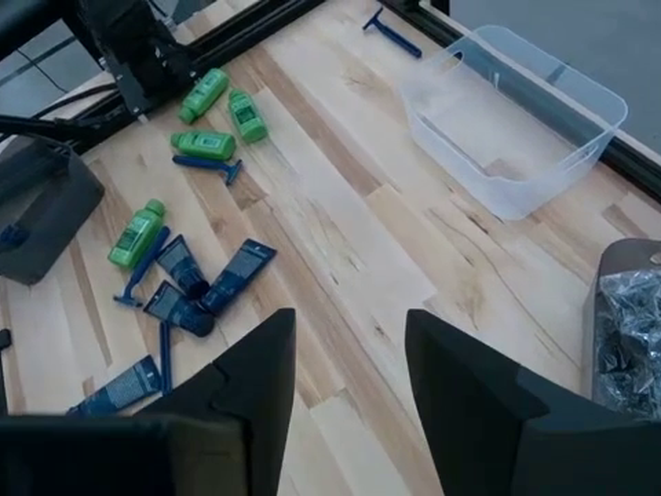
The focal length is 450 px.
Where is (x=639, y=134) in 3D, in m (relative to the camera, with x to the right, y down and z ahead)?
(1.005, -0.370, 1.497)

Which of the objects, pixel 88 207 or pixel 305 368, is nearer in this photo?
pixel 305 368

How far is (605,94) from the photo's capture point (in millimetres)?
439

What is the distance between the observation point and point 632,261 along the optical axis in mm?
375

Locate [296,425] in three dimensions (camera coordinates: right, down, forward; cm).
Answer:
(-3.4, 17.3, 43.6)

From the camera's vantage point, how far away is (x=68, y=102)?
0.789 m

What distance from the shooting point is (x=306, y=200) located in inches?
22.23

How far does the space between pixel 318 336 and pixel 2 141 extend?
678 millimetres

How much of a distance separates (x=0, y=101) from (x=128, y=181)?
2.234 meters

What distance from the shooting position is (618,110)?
434 mm

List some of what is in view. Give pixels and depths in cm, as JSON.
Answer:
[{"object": "razor", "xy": [391, 33], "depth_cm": 66.7}]

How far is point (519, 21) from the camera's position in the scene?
6.208ft

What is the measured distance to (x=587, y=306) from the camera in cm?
42.3

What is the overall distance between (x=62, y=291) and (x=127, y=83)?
14.03 inches

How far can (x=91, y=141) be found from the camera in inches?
27.76

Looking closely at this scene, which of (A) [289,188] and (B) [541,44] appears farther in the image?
(B) [541,44]

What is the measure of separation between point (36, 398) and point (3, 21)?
0.807 metres

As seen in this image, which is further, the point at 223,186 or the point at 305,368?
the point at 223,186
